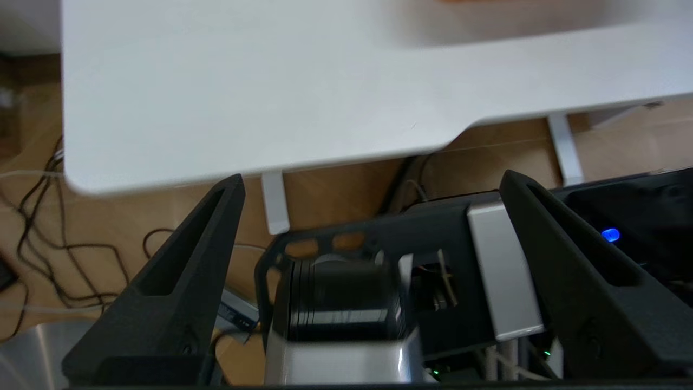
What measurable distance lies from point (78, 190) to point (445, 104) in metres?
0.402

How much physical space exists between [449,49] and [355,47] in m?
0.112

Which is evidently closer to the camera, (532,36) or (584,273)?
(584,273)

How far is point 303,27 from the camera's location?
1.317 ft

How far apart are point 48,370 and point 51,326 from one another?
0.121 metres

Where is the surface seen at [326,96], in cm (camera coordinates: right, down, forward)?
(-2.9, -11.6, 38.9)

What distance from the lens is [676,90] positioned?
0.421 m

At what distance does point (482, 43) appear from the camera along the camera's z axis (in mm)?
416

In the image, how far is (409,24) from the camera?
16.28 inches

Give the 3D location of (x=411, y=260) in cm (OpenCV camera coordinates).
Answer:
(6.3, 6.4, 36.9)

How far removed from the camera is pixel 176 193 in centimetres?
105.9

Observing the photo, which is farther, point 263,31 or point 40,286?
point 40,286

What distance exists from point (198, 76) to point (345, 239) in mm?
240

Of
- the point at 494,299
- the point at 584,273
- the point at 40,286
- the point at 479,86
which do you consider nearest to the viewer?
the point at 584,273

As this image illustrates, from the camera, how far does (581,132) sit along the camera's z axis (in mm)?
1065

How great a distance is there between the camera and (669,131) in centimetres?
109.3

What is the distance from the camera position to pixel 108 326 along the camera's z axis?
0.066 metres

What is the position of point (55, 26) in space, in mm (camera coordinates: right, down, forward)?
(-786, -459, 919)

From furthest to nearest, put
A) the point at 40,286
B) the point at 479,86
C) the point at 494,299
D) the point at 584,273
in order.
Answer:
the point at 40,286, the point at 479,86, the point at 494,299, the point at 584,273

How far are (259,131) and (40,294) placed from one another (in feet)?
3.550

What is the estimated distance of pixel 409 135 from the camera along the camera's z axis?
389 mm

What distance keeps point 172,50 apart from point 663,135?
137.6cm

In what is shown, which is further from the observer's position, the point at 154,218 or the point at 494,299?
the point at 154,218
